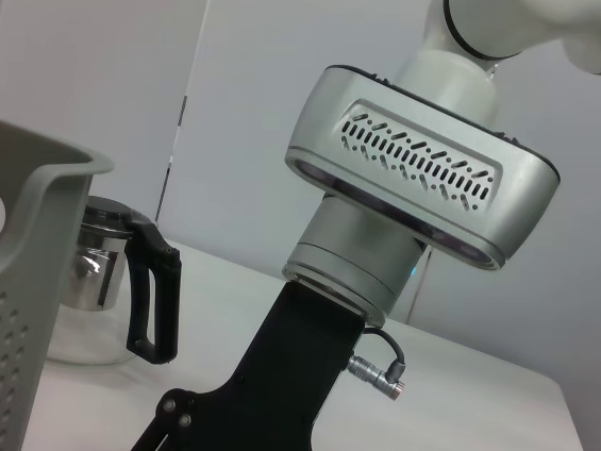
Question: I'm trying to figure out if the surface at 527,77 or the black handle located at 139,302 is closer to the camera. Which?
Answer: black handle located at 139,302

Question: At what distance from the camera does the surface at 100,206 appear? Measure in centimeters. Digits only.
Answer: 49.6

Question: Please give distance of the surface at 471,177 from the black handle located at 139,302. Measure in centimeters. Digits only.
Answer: 31.3

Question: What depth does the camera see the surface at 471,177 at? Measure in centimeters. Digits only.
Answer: 27.5

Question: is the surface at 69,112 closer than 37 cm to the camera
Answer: No

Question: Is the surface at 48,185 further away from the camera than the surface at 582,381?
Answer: No

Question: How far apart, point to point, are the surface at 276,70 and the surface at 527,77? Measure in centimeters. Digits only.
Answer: 31.9

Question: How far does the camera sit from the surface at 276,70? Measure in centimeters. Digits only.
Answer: 87.1

